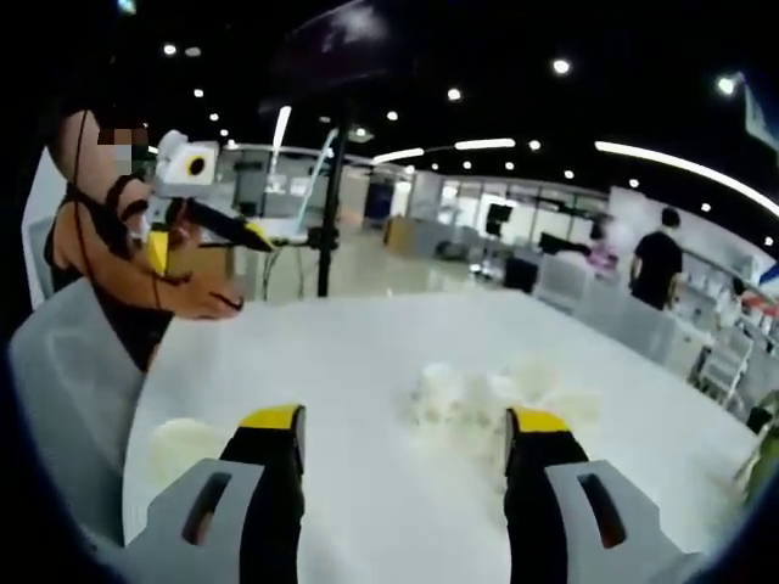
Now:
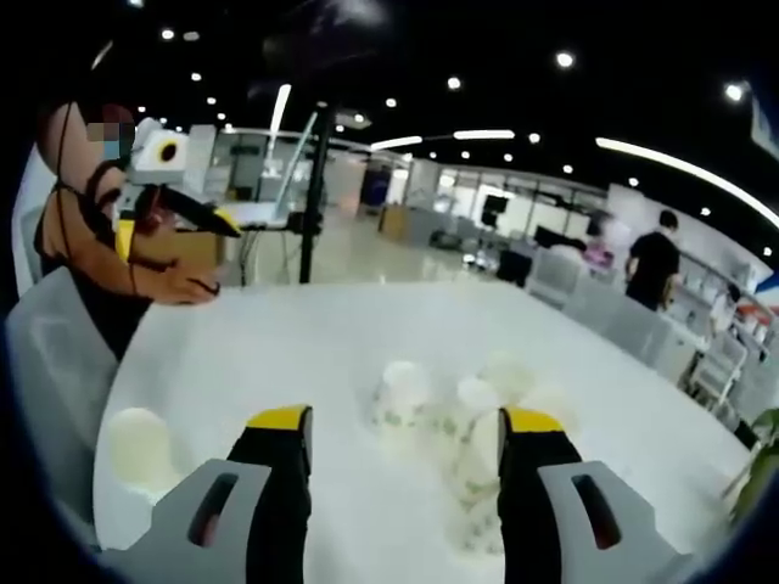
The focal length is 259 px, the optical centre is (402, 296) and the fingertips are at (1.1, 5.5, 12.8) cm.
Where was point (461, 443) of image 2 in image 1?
[495, 435]
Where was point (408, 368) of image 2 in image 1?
[444, 369]
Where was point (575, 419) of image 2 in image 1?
[594, 410]
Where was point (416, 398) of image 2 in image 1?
[453, 396]
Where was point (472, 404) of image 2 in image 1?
[504, 399]
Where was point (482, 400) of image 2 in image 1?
[512, 395]
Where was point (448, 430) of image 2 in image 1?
[482, 423]
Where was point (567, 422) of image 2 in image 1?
[583, 419]
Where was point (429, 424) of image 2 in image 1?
[463, 419]
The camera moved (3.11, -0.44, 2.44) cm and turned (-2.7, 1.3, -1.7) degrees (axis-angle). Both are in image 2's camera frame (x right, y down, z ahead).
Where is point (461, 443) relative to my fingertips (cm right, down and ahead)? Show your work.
Match in image 1: (495, 435)
Lens distortion: too large to triangulate
Depth ~ 22.1 cm
Right of the camera ~ 5.8 cm
Down from the camera ~ 14.5 cm
Offset = (right, down, depth) - fingertips = (5.8, 14.5, 22.1) - (1.1, 5.5, 12.8) = (4.7, 9.0, 9.3) cm
Is that point where the fingertips would close? no
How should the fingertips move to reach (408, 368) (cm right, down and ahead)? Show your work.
Match in image 1: (444, 369)
Lens distortion: small
Without the rotation = (444, 369) rotated by (2.7, -1.3, 1.7) degrees = (436, 357)
Disparity in x = 436 - 408 = 28 px
Pixels from centre = 436 - 402 = 34 px
Depth = (focal length * move right - pixels from centre * move ahead) / disparity = (259 * 3.11 - 34 * 2.44) / 28 = (805.49 - 82.96) / 28 = 722.53 / 28 = 25.8 cm
Right of the camera = (x - centre x) * depth / focal length = (408 - 402) * 25.8 / 259 = 0.6 cm
Down from the camera = (y - centre y) * depth / focal length = (368 - 296) * 25.8 / 259 = 7.2 cm
Offset = (right, down, depth) - fingertips = (0.6, 7.2, 25.8) - (1.1, 5.5, 12.8) = (-0.5, 1.7, 13.0) cm
Is that point where the fingertips would close? no
